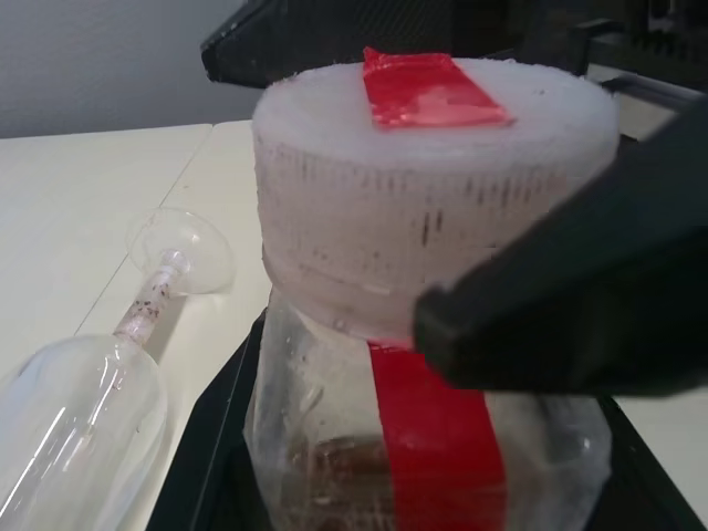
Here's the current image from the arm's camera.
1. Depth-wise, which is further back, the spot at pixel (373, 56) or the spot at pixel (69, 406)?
The spot at pixel (69, 406), I'd say.
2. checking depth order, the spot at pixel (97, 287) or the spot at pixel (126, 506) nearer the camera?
That would be the spot at pixel (126, 506).
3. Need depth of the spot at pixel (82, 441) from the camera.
22.5 cm.
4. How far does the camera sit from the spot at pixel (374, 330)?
The camera is 5.9 cm from the spot at pixel (374, 330).
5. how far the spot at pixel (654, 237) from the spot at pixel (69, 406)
I get 28.1 cm.
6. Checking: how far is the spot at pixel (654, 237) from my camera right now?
Depth: 4.8 cm.
